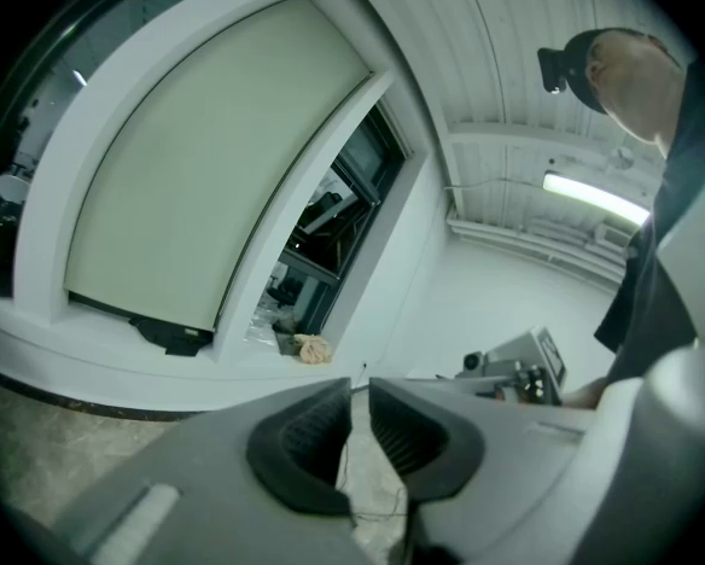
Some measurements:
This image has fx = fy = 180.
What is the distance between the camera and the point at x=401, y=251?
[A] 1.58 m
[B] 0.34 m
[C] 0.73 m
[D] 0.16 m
A

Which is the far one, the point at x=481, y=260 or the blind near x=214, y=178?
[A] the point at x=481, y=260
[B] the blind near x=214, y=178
A

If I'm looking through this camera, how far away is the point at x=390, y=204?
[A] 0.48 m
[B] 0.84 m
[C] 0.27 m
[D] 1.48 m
D

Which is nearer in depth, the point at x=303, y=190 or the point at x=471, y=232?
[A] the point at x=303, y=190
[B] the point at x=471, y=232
A

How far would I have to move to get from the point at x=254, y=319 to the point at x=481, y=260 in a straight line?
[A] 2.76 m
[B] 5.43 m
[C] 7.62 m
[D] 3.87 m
A

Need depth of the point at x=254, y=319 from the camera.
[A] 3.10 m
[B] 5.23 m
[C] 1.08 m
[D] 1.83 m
C

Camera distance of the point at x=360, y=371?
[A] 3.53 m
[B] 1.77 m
B

